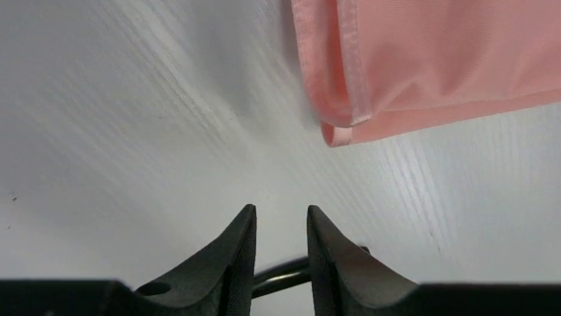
* **sideways offset of the cloth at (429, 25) from fingertips (meters):** 0.058 right
* **the cloth approach depth from the fingertips (meters):** 0.055
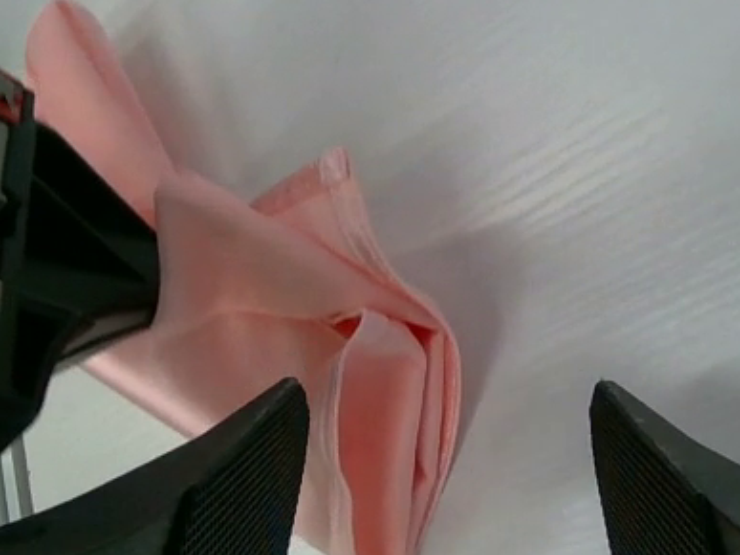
* **sideways offset of the cloth at (278, 282) from fingertips (meters):** 0.049 left
* **the cloth at (278, 282) approach depth from the fingertips (meters):** 0.063
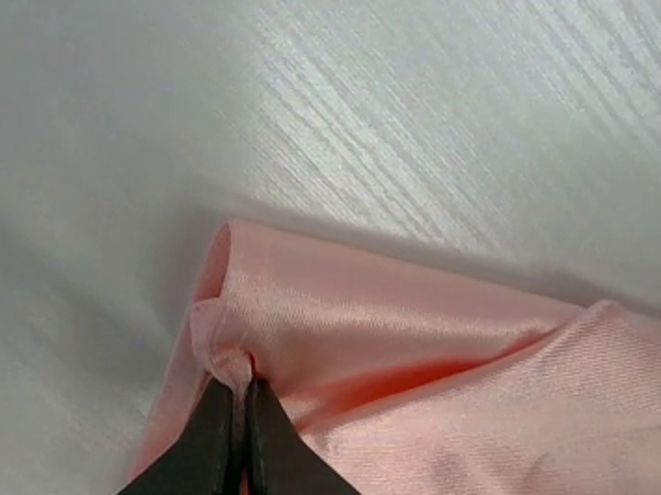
* **sideways offset of the cloth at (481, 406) from fingertips (meters):** 0.052 right
